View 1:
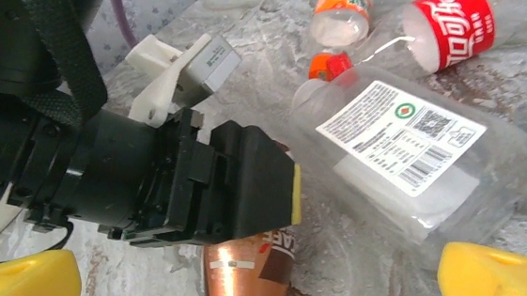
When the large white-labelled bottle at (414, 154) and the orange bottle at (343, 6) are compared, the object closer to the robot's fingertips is the large white-labelled bottle.
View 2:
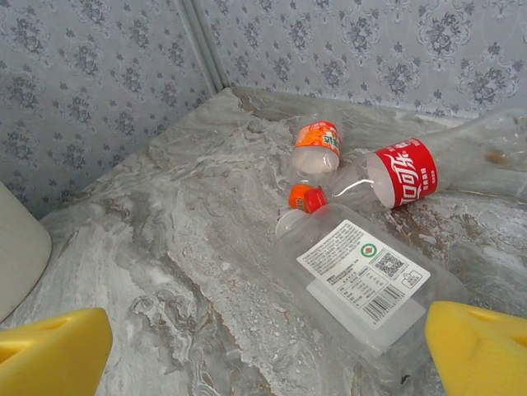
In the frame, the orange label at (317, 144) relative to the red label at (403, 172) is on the left.
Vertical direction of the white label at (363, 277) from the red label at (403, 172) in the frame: down
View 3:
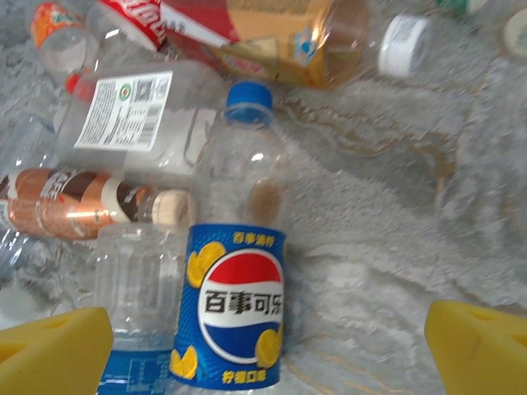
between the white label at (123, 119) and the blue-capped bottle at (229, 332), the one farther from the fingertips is the white label.
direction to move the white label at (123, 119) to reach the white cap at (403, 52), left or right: right
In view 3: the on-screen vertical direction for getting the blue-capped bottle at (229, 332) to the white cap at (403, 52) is up
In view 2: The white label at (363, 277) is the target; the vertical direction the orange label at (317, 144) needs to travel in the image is down.
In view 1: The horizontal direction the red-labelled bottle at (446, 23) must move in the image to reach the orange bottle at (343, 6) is left.
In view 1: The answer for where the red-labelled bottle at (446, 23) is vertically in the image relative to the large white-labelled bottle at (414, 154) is up.
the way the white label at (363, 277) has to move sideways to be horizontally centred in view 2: left.
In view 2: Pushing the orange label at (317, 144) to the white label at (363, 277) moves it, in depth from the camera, closer
